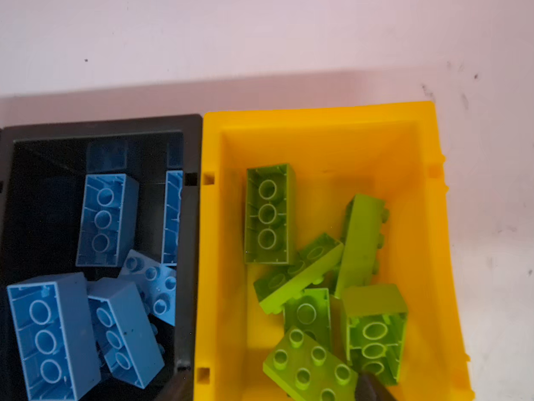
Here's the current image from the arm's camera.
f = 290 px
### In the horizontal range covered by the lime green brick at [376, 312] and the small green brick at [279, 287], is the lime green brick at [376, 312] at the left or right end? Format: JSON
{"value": "right"}

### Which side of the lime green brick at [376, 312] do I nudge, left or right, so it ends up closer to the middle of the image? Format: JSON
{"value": "right"}

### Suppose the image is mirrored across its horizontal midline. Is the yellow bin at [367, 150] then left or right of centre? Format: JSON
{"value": "right"}

